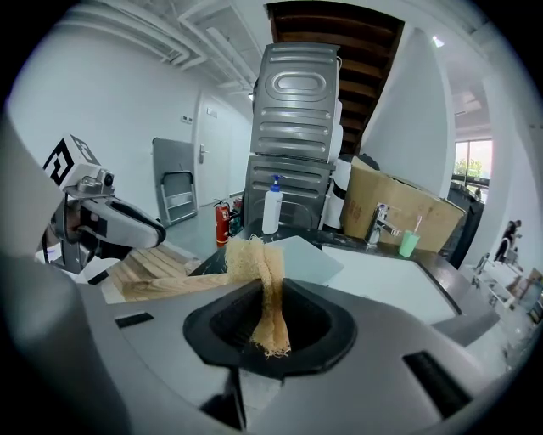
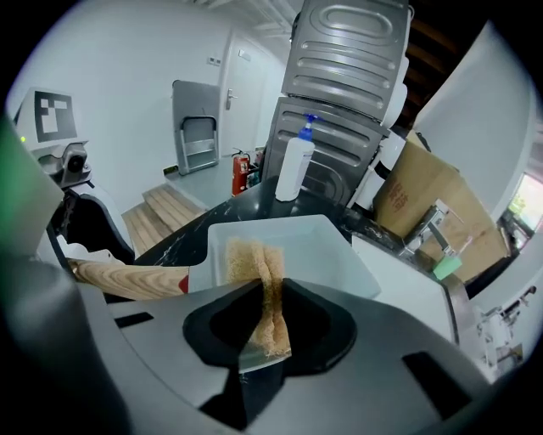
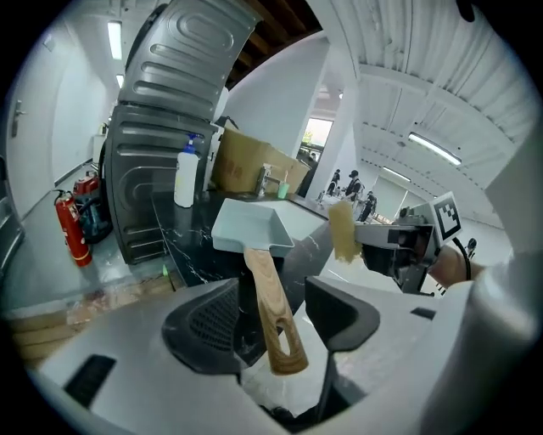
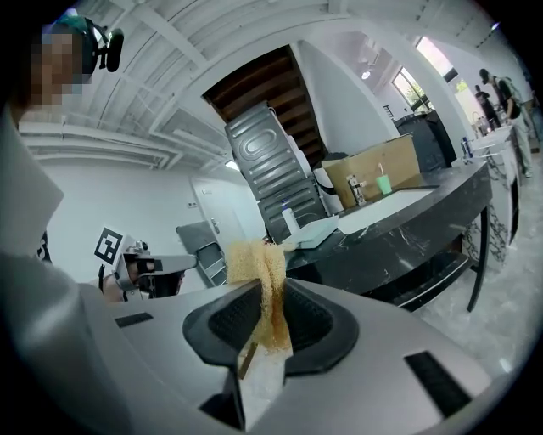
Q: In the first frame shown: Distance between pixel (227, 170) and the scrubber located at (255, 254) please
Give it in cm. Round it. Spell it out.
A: three hundred eleven centimetres
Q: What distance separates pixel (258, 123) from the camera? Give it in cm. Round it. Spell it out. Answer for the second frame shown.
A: two hundred forty-five centimetres
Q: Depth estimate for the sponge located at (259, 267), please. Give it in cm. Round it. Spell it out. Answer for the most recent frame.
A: eleven centimetres
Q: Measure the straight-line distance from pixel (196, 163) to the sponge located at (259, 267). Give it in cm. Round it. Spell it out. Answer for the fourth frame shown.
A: three hundred twenty-five centimetres
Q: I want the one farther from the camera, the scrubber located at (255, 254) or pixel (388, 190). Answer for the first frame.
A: pixel (388, 190)
